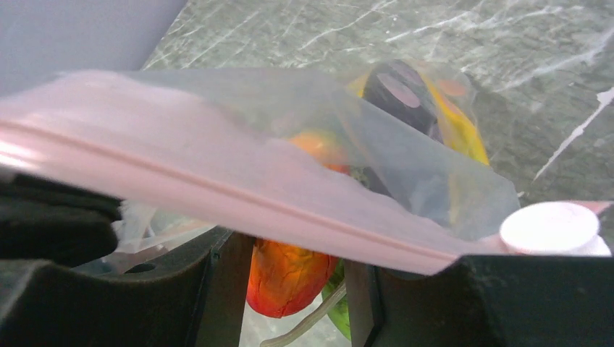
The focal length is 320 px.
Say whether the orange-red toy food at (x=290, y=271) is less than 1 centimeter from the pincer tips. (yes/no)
No
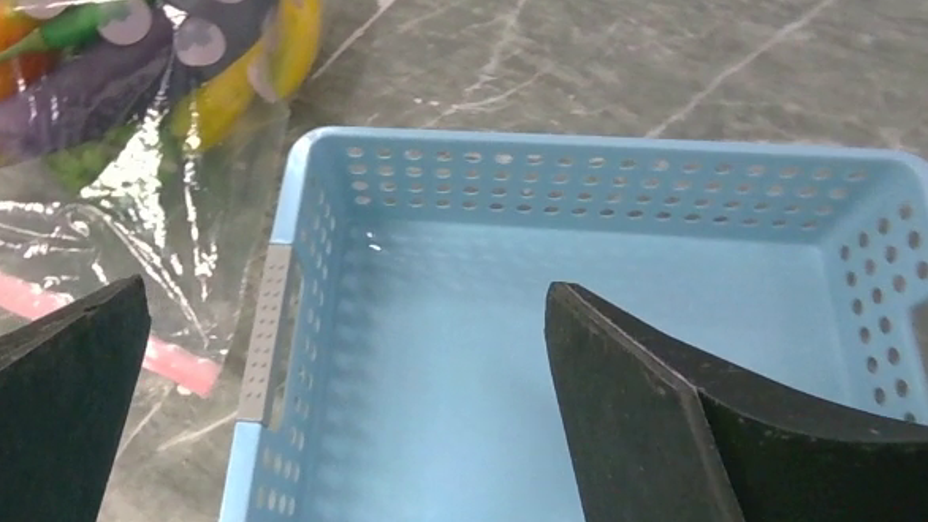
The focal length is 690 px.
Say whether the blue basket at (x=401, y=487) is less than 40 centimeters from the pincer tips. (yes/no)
Yes
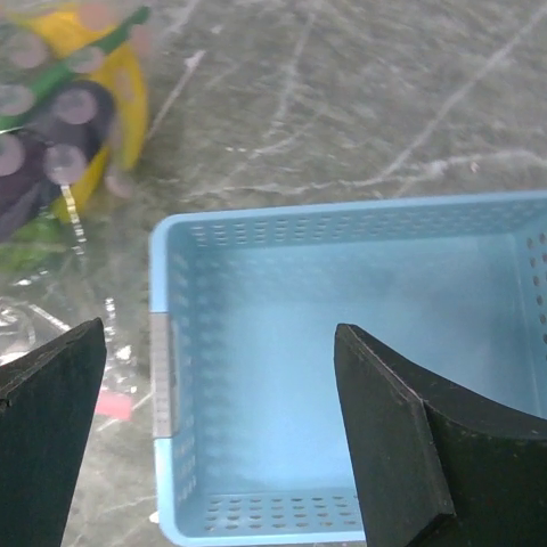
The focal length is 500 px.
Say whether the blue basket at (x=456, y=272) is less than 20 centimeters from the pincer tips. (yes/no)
No
